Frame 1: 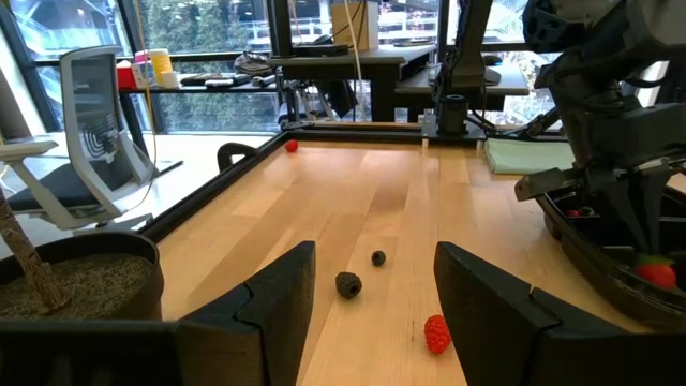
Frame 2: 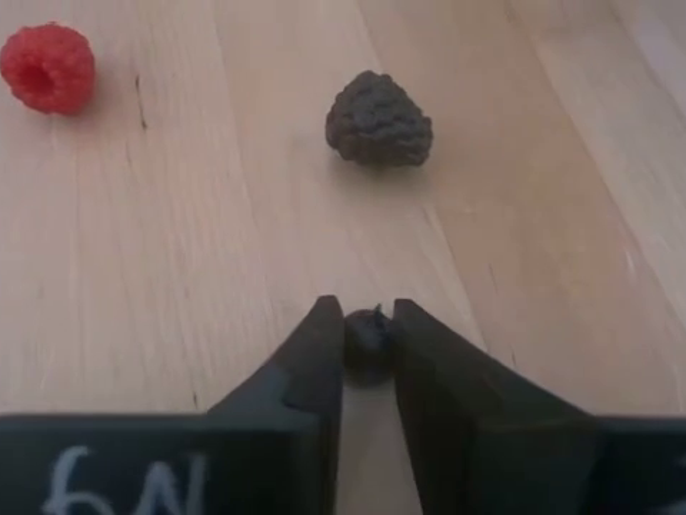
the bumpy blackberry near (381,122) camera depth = 11 centimeters
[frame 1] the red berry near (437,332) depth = 28 centimeters
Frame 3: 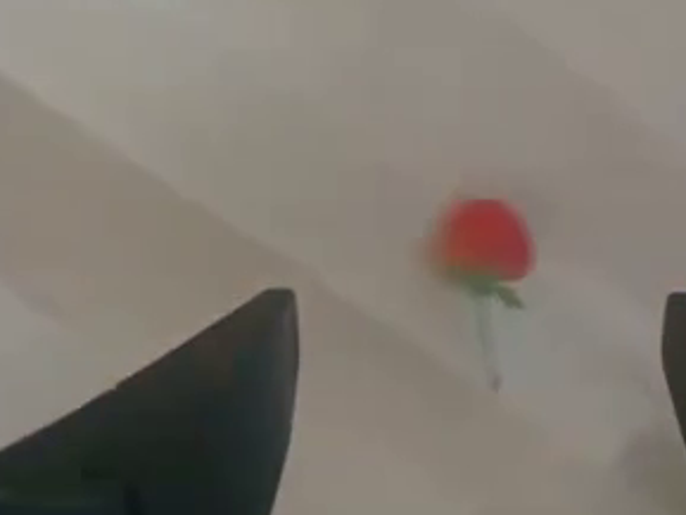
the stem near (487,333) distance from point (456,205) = 4 centimeters
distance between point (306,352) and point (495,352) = 6 centimeters
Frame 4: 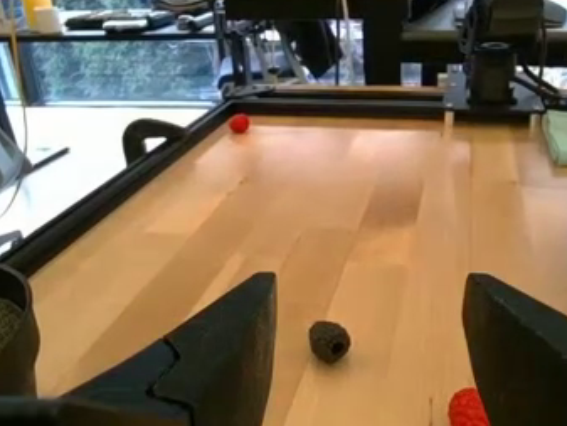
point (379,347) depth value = 35 centimeters
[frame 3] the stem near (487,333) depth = 23 centimeters
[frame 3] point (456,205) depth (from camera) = 22 centimeters
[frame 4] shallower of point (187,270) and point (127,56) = point (187,270)
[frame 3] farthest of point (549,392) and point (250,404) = point (549,392)
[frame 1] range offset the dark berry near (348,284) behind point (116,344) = 30 centimeters
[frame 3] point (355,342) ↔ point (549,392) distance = 6 centimeters
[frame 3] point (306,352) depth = 23 centimeters
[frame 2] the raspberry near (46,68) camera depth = 11 centimeters
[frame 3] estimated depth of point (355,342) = 23 centimeters
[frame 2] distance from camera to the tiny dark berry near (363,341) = 10 centimeters
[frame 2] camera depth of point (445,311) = 10 centimeters
